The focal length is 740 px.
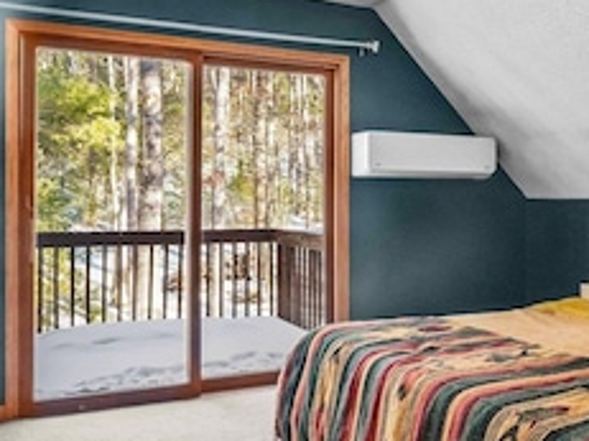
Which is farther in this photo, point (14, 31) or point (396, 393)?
point (14, 31)

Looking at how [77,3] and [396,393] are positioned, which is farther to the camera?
[77,3]

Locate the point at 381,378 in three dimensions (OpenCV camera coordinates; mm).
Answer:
(313, 549, 2573)

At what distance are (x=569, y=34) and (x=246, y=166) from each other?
157 inches

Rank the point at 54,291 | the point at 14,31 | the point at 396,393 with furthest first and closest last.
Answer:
the point at 54,291
the point at 14,31
the point at 396,393

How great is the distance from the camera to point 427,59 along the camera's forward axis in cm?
475

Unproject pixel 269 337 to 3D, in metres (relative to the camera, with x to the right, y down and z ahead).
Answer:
(-0.17, 0.92, 5.91)

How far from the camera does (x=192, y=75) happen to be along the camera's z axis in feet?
14.4

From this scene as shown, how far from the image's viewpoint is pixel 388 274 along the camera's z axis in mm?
4840

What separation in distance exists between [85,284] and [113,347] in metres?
0.85

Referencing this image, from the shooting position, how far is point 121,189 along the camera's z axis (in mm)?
6626

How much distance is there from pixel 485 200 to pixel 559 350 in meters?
2.55

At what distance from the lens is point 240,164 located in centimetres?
708

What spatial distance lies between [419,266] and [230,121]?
9.85 feet

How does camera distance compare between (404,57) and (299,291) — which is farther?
(299,291)

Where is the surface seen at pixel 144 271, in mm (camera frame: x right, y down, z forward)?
(-1214, 422, 6420)

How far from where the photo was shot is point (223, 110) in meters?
7.23

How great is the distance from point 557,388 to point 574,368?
27cm

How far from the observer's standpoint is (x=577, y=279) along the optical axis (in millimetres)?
4789

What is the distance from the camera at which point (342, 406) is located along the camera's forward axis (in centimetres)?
276

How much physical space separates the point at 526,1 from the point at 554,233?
1959 millimetres

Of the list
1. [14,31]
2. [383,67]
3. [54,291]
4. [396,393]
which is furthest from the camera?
[54,291]

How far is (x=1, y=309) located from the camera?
406 centimetres
